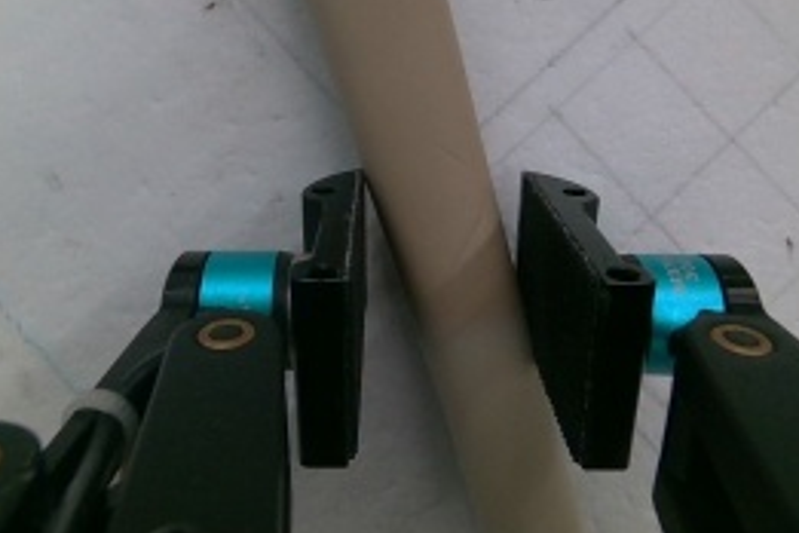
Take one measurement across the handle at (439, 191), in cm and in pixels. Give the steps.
True span ~ 1.5 cm
Edge pixels: (381, 208), (490, 177)
Span in the image = sqrt((490 - 381)**2 + (208 - 177)**2) = 113 px
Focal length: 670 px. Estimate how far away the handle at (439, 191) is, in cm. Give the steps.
Distance = focal length * true span / span in the image = 670 * 1.5 / 113 = 8.9 cm
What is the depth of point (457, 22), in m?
0.115
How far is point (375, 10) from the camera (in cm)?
8.7
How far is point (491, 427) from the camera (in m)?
0.090
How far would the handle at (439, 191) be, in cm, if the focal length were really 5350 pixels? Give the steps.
Distance = focal length * true span / span in the image = 5350 * 1.5 / 113 = 71.0 cm
